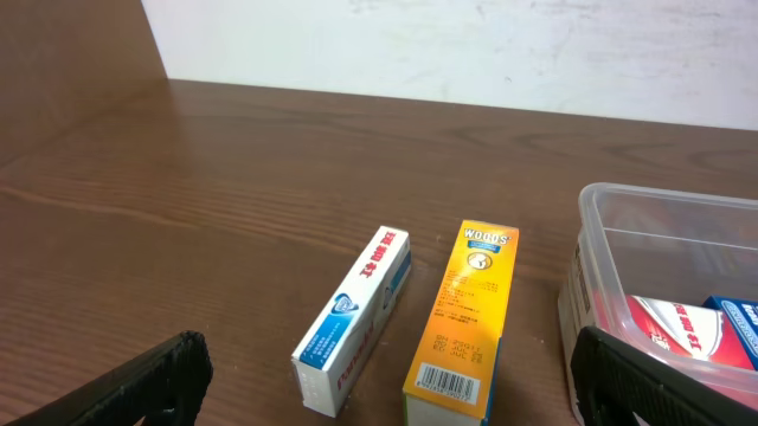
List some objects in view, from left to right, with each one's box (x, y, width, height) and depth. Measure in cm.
1. white and blue box: [291, 226, 120, 191]; 20.3 cm
2. yellow box: [403, 220, 116, 206]; 19.0 cm
3. clear plastic container: [578, 183, 180, 225]; 26.3 cm
4. red and white box: [627, 295, 126, 74]; 21.6 cm

